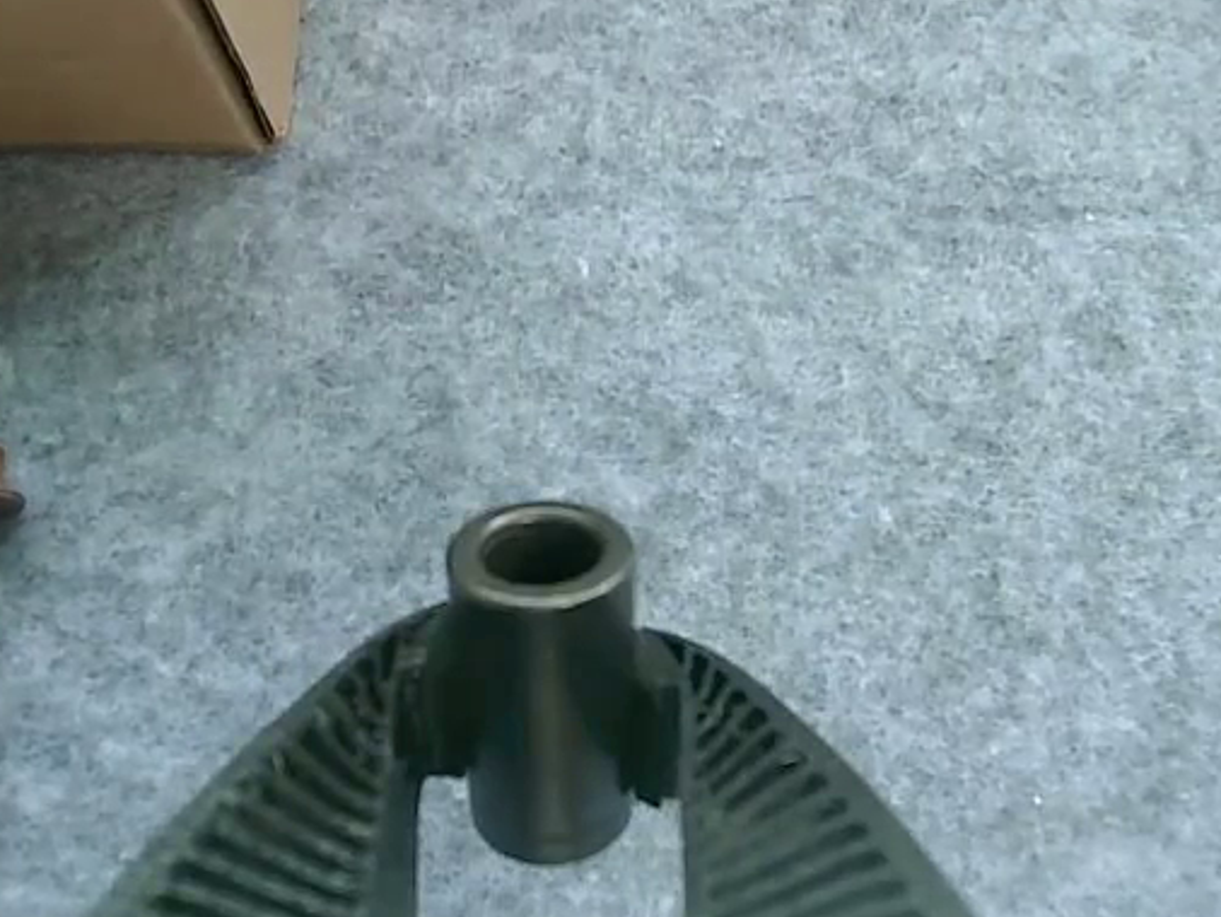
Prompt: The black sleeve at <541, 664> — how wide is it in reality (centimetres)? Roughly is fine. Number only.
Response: 2

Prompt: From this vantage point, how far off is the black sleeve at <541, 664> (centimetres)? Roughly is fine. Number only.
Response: 10

